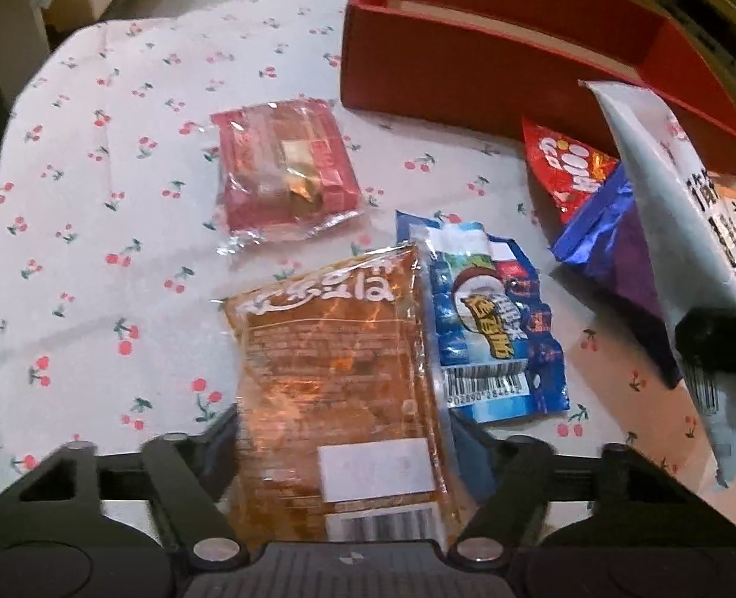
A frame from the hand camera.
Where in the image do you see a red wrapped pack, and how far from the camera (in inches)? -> 284,169, 7.4 in
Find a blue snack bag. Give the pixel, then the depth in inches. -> 490,330, 6.8 in
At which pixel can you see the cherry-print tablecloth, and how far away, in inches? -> 113,199, 7.9 in
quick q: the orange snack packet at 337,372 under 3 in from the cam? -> no
